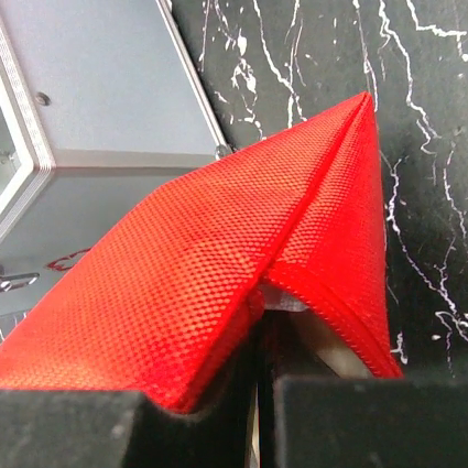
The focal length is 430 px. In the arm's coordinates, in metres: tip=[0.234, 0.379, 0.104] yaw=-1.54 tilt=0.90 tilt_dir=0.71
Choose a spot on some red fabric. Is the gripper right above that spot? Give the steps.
Red fabric: pixel (150, 313)
Going straight down, the gripper lands at: (372, 272)
Gap right in the picture ≈ 0.035 m (as if seen from straight overhead; perspective puts the point's pixel left of the landing spot)
Gap up in the picture ≈ 0.027 m (as if seen from straight overhead; perspective puts the point's pixel below the landing spot)
Picture right, in the arm's axes = (cos(yaw), sin(yaw)) = (cos(-1.54), sin(-1.54)) = (0.031, -1.000)
Picture up, in the arm's axes = (-sin(yaw), cos(yaw)) = (1.000, 0.031)
Move = gap right × picture right + gap up × picture up = 0.035 × (0.031, -1.000) + 0.027 × (1.000, 0.031) = (0.028, -0.034) m
New position = tip + move = (0.234, 0.379) + (0.028, -0.034) = (0.262, 0.345) m
Length of the move = √(0.028² + (-0.034)²) = 0.044 m
Lined up (within 0.02 m)? 0.044 ≥ 0.02, so no
